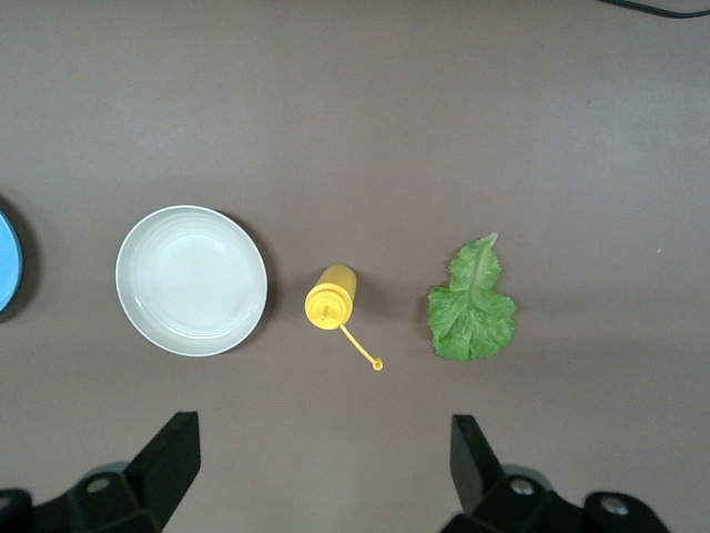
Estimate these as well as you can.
> Which side of the photo is the leaf on, left or right?
Right.
> Listing the leaf and the yellow squeeze bottle near (331,299) by position from left to right, someone accidentally reversed the order. Which ended up last, the leaf or the yellow squeeze bottle near (331,299)?
The yellow squeeze bottle.
